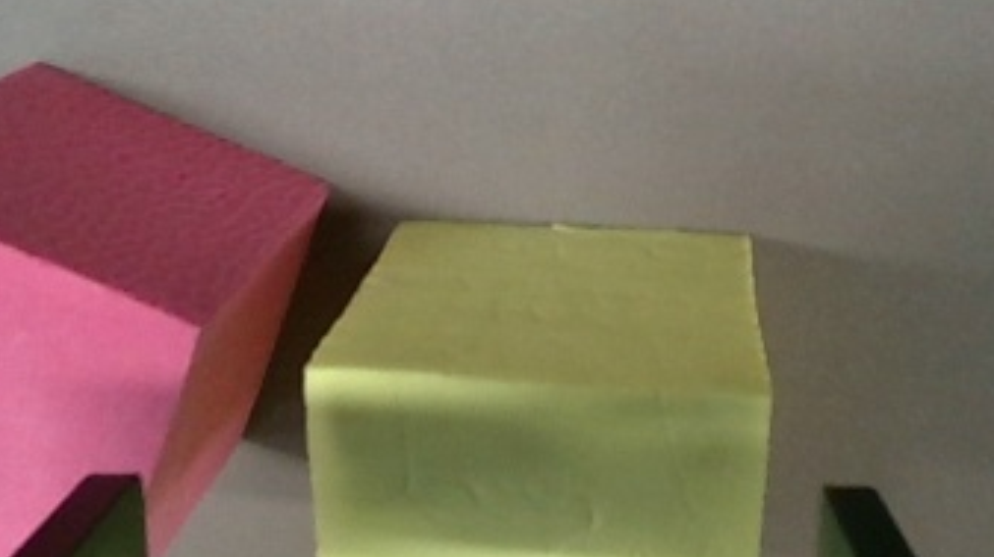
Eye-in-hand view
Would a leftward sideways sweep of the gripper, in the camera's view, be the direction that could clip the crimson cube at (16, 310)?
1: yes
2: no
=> 1
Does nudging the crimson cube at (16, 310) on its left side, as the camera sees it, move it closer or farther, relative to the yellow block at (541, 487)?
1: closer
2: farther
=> 1
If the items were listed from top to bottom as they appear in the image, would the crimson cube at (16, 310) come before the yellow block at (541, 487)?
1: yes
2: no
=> 1
